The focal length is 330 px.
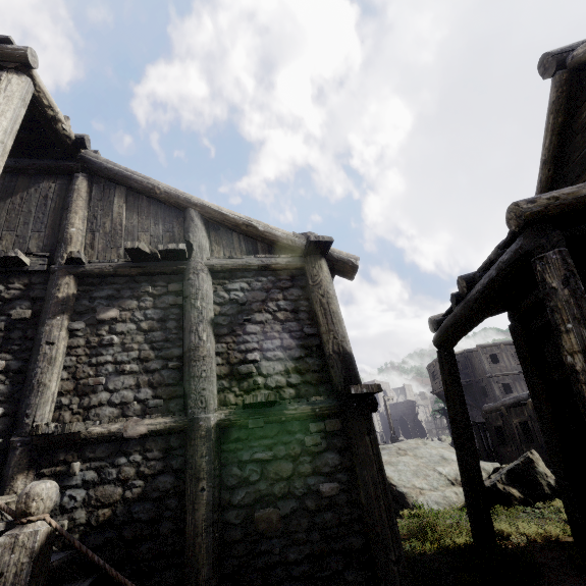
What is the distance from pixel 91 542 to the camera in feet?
13.6

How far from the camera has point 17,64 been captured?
5.05 metres

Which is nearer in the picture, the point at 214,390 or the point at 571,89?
the point at 214,390

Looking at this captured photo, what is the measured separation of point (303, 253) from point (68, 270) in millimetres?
4414

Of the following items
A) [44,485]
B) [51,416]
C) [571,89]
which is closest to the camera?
[44,485]

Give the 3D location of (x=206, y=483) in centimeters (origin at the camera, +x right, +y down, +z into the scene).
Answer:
(-121, 264, 448)

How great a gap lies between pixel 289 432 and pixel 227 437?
96cm

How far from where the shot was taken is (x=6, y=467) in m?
4.33

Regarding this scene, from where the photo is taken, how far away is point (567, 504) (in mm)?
7004

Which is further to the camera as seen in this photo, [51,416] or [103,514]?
[51,416]

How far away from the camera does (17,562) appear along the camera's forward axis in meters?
2.39

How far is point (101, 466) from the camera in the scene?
4.55 meters

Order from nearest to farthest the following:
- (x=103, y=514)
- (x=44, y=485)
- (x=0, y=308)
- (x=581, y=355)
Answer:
(x=44, y=485)
(x=581, y=355)
(x=103, y=514)
(x=0, y=308)

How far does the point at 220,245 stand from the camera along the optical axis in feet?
22.1

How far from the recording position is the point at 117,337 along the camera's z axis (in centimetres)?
550

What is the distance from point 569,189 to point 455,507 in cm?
1082

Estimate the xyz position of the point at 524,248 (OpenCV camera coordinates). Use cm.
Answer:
(322, -62, 466)

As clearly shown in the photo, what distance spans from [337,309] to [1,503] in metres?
5.04

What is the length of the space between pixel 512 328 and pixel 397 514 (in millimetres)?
7325

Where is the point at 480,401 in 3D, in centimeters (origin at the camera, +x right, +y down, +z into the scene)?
(1749, 1014, 3106)

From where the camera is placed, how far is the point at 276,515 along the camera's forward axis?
4.48 m

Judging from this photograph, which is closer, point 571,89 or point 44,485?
point 44,485

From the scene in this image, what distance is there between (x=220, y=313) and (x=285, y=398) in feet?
6.31
